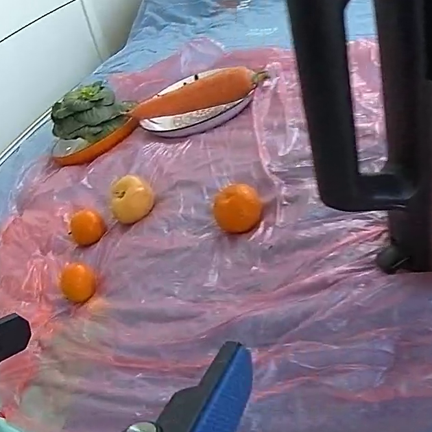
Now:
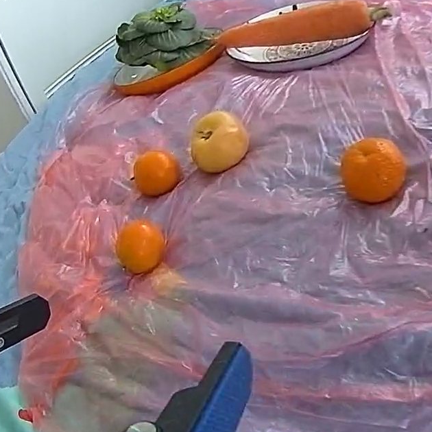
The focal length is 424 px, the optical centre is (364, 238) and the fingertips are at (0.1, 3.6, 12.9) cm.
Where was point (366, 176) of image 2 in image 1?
[229, 213]
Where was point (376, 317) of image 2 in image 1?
[229, 309]
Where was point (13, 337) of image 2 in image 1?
out of view
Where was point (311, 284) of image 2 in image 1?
[193, 294]
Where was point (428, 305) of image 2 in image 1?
[265, 297]
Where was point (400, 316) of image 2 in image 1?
[246, 307]
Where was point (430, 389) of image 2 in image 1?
[264, 354]
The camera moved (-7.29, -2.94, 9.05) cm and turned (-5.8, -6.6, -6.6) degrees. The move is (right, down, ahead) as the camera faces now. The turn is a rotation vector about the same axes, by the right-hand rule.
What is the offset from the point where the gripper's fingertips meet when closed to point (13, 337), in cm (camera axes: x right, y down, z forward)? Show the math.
In image 1: out of view, so can't triangulate
Estimated depth ≈ 14.0 cm
Right of the camera ≈ -16.2 cm
Down from the camera ≈ 4.6 cm
From the fingertips = (right, down, depth) - fingertips = (-16.2, 4.6, 14.0) - (0.1, 3.6, 12.9) = (-16.3, 1.0, 1.1) cm
Between the fingers? no
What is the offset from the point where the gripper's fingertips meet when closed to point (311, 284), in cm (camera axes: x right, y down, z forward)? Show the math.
In image 1: (193, 294)
Lens distortion: too large to triangulate
Estimated depth ≈ 24.9 cm
Right of the camera = (x - centre x) · depth / focal length = (311 - 364) · 24.9 / 424 = -3.1 cm
Down from the camera = (y - centre y) · depth / focal length = (284 - 238) · 24.9 / 424 = 2.7 cm
From the fingertips = (right, down, depth) - fingertips = (-3.1, 2.7, 24.9) - (0.1, 3.6, 12.9) = (-3.2, -0.9, 12.0) cm
Between the fingers? no
